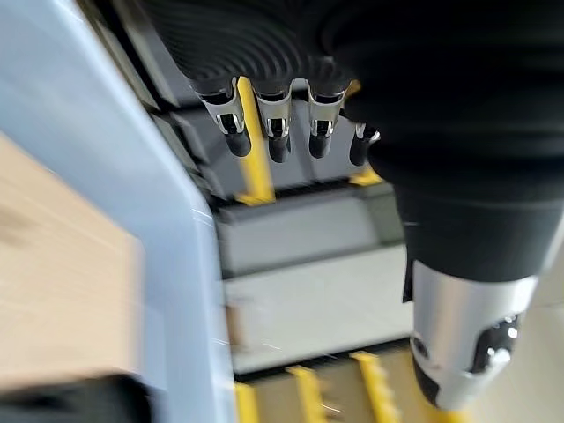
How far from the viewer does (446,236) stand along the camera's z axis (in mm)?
64

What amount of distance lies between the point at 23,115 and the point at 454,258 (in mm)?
268

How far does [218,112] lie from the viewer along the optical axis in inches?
5.68

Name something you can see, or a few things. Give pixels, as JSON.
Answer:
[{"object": "box wall", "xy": [150, 219]}]

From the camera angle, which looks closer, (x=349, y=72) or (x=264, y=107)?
(x=349, y=72)

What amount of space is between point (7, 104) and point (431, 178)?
25.6 cm

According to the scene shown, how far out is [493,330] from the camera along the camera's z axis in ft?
0.233

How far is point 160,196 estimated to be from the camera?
308 millimetres

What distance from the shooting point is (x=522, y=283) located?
6.2 cm

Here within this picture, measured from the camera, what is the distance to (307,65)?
7.5 centimetres

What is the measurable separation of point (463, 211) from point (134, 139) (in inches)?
10.16

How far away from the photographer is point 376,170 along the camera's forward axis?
70 mm

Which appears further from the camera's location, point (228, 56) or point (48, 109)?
point (48, 109)

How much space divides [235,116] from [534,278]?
0.473ft

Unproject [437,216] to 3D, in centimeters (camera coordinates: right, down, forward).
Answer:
(3.4, -0.3, 6.3)

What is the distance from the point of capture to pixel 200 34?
0.074m

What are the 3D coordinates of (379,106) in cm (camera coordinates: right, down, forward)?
(2.0, -2.6, 5.9)

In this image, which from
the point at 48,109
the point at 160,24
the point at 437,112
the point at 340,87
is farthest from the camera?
the point at 48,109
